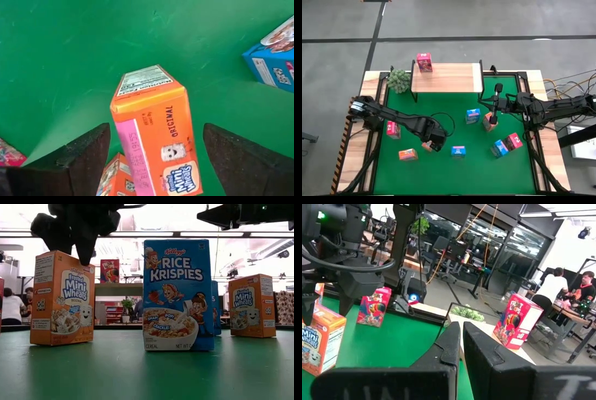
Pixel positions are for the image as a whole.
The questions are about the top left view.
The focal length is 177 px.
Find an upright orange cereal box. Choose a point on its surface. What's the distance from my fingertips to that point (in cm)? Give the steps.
Where the fingertips would meet: at (157, 130), depth ≈ 11.0 cm
Upright orange cereal box: at (156, 143), depth ≈ 9.8 cm
Forward = object depth − fingertip depth = 9.8 − 11.0 = -1.2 cm
Right of the fingertips ≈ -0.2 cm
Down from the fingertips ≈ 0.5 cm
Distance = √(forward² + right² + down²) = √((-1.2)² + (-0.2)² + 0.5²) = 1.3 cm
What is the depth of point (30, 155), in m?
0.238
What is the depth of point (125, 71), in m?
0.208
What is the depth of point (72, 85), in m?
0.211
